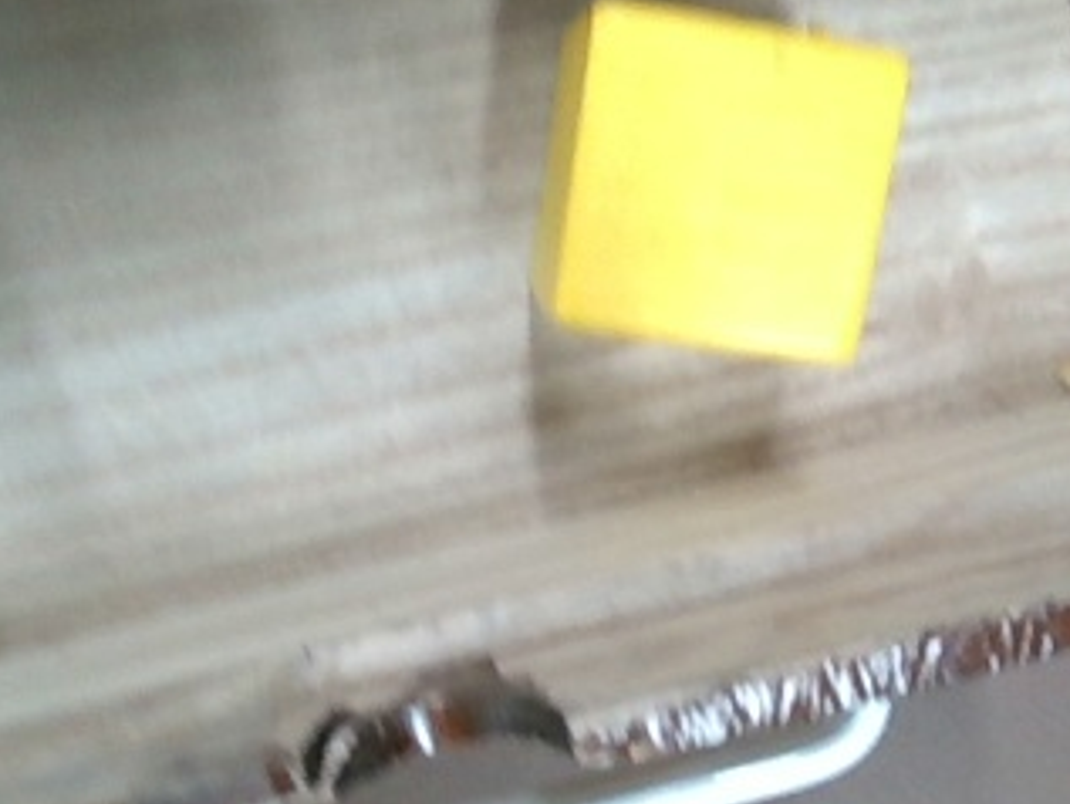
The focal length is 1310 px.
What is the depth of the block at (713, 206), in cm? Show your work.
Physical size ≈ 4.9 cm
Endpoints: (691, 344), (745, 21)
Size in pixels = √((745 - 691)² + (344 - 21)²) = 327 px
Distance = focal length × physical size / size in pixels = 1310 × 4.9 / 327 = 19.6 cm
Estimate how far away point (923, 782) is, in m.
0.411
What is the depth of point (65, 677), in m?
0.237
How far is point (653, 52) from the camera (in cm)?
19.4
